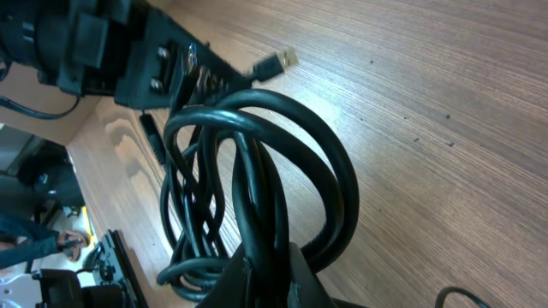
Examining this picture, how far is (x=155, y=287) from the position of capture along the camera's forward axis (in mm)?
473

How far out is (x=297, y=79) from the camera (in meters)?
0.46

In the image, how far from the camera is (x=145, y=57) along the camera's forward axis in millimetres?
176

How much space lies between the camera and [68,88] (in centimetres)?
15.6

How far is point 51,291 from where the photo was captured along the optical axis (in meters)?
0.38

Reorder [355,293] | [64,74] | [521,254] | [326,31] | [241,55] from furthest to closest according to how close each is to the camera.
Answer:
[241,55] → [326,31] → [355,293] → [521,254] → [64,74]

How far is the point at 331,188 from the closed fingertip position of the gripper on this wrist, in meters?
0.03

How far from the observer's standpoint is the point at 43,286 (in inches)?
14.63

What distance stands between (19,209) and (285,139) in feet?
8.93

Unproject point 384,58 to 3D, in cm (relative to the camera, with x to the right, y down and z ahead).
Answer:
(16.1, -13.6, 39.4)

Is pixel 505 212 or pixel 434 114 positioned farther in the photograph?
pixel 434 114

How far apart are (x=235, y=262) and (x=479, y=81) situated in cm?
37.6

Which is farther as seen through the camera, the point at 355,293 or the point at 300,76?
the point at 300,76

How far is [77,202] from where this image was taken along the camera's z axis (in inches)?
77.26

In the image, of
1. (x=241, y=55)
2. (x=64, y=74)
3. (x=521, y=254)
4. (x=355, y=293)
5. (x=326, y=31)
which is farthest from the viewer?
(x=241, y=55)

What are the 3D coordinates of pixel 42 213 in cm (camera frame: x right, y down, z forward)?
(-176.3, 46.3, 211.7)

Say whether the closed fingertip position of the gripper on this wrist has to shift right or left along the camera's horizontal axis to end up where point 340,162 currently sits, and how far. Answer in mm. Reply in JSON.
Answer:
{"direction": "right", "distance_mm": 26}

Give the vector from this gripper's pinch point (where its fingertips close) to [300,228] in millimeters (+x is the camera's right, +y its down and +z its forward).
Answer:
(41, 67, 284)

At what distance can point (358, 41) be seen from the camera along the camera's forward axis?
16.67 inches

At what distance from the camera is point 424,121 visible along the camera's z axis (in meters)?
0.34

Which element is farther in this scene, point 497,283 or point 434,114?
point 434,114

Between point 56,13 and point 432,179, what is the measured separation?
369 millimetres

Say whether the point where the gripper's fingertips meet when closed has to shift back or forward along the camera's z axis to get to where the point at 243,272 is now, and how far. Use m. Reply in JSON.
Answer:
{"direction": "back", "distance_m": 0.025}

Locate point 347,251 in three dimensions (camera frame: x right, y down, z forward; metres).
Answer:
(0.093, 0.120, 0.340)

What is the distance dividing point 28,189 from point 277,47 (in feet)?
7.71

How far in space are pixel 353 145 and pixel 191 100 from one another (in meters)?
0.25

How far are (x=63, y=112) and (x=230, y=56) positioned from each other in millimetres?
518
